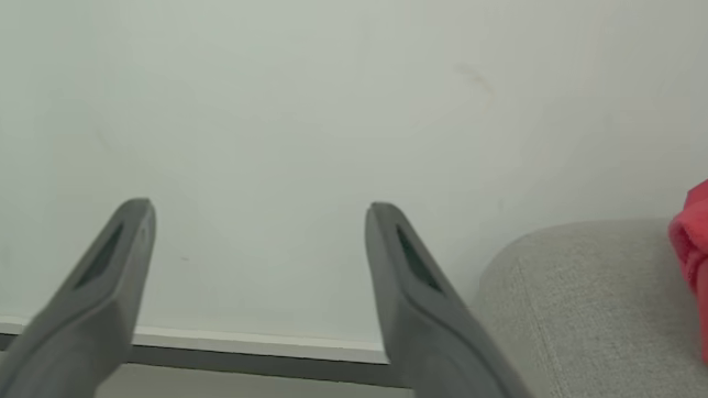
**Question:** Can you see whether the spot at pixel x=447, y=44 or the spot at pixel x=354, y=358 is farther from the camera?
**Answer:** The more distant is the spot at pixel x=354, y=358.

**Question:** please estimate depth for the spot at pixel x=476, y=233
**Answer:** It's about 65.0 centimeters away.

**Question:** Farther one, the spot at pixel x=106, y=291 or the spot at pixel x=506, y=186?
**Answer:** It's the spot at pixel x=506, y=186.

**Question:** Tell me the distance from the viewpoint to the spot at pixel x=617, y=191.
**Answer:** It's roughly 61.6 centimeters from the lens.

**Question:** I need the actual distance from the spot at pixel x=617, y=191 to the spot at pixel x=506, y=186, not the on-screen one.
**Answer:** I'd say 11.2 centimeters.

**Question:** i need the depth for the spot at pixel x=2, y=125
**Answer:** 61.7 centimeters.

